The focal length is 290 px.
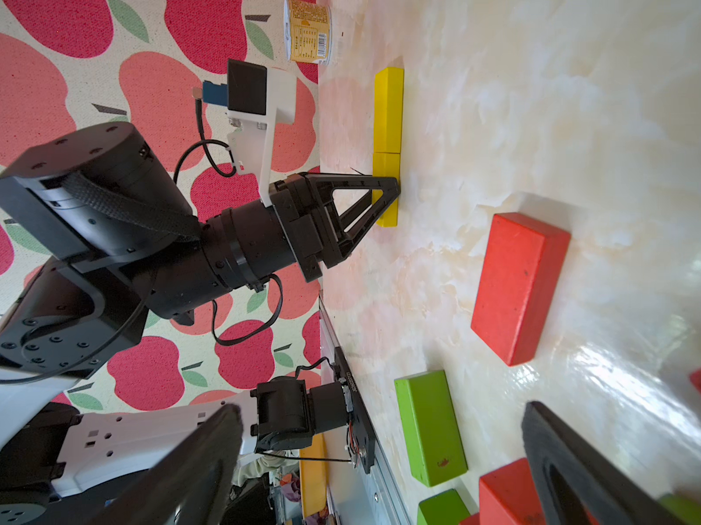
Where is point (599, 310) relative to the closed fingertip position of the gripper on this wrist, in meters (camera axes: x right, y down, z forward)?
(0.082, -0.031, 0.005)

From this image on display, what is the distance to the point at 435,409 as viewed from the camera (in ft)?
0.648

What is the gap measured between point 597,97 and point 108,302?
0.284 meters

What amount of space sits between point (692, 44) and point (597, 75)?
2.5cm

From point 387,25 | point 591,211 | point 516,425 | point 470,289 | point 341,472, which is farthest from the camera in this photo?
point 341,472

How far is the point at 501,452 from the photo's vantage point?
15.9 cm

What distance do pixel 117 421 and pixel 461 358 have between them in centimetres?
38.7

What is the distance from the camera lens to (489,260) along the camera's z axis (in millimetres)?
135

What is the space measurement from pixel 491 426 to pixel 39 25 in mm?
816

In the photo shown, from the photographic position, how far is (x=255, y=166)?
213mm

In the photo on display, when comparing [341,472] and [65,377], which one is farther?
[341,472]

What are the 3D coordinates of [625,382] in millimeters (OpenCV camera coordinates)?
(96, 39, 95)

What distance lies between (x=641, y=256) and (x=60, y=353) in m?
0.329

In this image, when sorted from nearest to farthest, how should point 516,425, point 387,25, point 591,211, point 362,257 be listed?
1. point 591,211
2. point 516,425
3. point 387,25
4. point 362,257

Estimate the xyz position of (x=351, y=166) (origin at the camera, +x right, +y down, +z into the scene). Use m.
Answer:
(0.004, -0.118, 0.385)

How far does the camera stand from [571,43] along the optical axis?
101 mm

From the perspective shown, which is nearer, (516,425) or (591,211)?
(591,211)

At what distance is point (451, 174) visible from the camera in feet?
0.590

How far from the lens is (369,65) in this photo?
29.7 centimetres

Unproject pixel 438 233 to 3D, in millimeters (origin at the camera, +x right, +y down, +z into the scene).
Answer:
(63, -19, 200)

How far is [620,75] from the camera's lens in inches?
3.43

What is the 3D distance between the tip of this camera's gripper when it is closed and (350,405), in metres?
0.395

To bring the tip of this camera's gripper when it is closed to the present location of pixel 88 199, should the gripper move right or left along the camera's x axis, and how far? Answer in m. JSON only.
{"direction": "left", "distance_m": 0.149}

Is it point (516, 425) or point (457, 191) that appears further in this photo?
point (457, 191)

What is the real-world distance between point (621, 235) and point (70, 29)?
0.791 m

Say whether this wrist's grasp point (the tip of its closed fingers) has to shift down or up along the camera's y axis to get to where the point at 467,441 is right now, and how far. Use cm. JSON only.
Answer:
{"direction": "down", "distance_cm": 6.1}

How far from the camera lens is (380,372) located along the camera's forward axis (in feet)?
1.134
